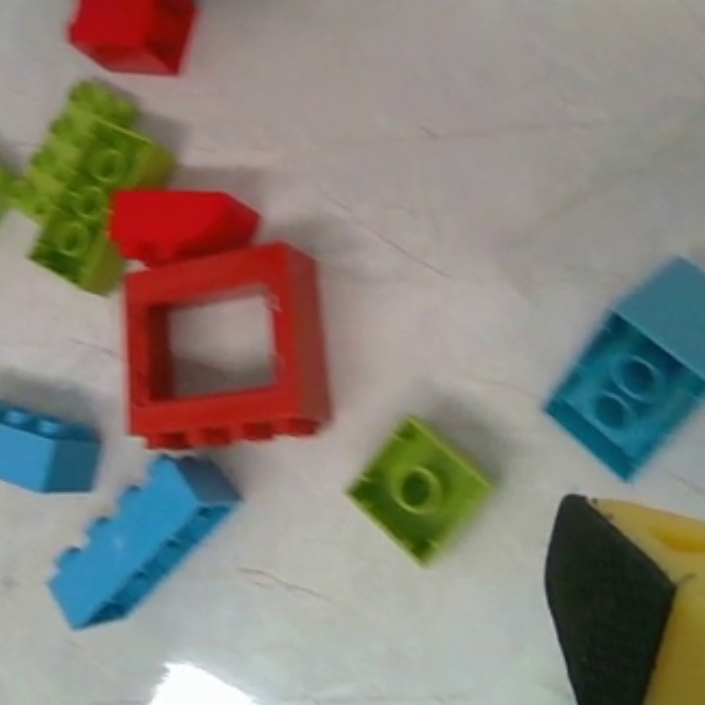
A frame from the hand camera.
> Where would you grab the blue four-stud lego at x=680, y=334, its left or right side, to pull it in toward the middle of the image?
left
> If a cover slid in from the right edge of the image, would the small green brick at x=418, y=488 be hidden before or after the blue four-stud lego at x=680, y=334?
after
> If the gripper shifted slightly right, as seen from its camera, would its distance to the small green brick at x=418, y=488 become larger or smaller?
smaller
